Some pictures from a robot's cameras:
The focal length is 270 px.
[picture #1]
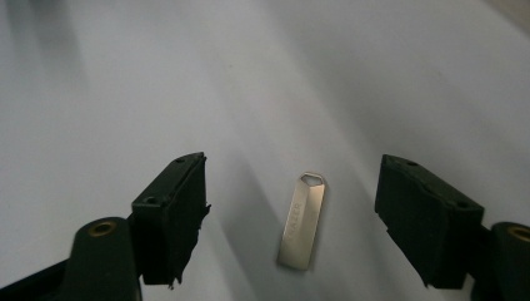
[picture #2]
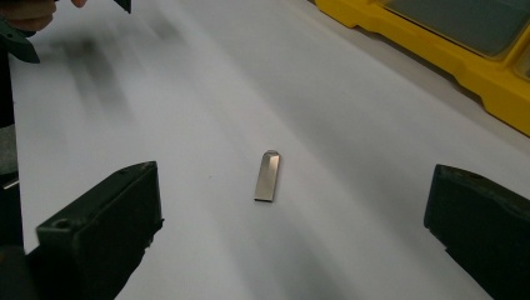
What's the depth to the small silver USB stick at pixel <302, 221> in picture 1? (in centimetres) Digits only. 11.2
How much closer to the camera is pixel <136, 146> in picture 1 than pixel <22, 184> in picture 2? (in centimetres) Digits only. 8.2
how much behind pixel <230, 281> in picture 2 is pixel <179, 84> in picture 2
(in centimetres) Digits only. 10.5
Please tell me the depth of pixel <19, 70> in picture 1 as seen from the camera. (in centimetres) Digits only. 16.4
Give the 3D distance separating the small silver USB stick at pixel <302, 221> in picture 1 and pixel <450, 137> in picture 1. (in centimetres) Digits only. 7.5
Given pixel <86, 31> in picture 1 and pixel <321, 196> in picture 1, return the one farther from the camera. pixel <86, 31> in picture 1
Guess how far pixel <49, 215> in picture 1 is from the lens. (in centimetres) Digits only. 12.7
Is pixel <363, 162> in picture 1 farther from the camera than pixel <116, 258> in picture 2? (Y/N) Y
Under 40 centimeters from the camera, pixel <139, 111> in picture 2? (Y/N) Y
